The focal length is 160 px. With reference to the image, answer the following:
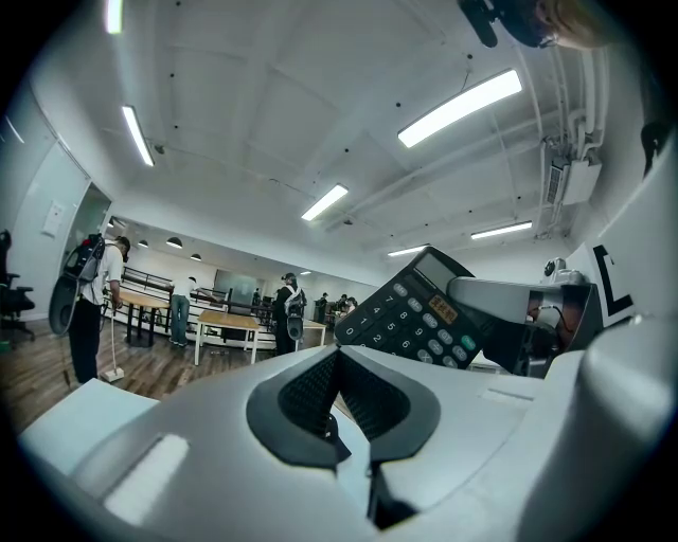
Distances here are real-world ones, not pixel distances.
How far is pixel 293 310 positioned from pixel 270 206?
2.589 m

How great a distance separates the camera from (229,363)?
207.0 centimetres

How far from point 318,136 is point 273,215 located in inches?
87.86

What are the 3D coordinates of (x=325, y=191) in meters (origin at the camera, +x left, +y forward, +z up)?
(0.243, 3.148, 1.607)

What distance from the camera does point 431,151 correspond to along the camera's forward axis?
71.59 inches

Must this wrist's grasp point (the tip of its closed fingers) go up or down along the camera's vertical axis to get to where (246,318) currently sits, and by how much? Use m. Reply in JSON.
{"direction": "down", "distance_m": 0.946}

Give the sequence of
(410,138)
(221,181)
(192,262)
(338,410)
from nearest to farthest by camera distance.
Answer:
(338,410) → (410,138) → (221,181) → (192,262)

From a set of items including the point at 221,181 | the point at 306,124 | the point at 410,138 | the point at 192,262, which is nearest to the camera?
the point at 410,138

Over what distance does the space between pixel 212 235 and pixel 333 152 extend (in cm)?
287.9

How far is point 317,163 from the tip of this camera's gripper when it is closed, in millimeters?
3049

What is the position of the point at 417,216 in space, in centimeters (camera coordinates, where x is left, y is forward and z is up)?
(-178.3, 324.1, 114.1)

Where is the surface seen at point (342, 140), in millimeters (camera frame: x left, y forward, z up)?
(-79, 2001, 1894)

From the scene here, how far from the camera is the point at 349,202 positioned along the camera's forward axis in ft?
11.111

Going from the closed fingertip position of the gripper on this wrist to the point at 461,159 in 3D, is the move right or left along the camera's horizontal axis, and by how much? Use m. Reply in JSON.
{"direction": "right", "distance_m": 1.819}

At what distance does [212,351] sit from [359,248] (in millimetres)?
4718

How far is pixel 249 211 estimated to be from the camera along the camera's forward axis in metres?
3.333

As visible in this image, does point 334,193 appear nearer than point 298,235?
Yes

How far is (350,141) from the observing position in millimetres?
2000

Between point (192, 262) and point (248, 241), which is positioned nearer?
point (248, 241)

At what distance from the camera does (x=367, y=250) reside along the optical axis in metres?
5.163

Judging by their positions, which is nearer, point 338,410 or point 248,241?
point 338,410

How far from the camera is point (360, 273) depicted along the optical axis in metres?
5.135

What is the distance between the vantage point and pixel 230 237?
10.055 ft

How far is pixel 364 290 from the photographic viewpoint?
18.701 ft

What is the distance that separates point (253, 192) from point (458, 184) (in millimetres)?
4205

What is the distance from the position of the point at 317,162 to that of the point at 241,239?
89.26 inches

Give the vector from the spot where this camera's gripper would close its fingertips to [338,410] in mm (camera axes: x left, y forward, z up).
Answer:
(3, 535, -662)
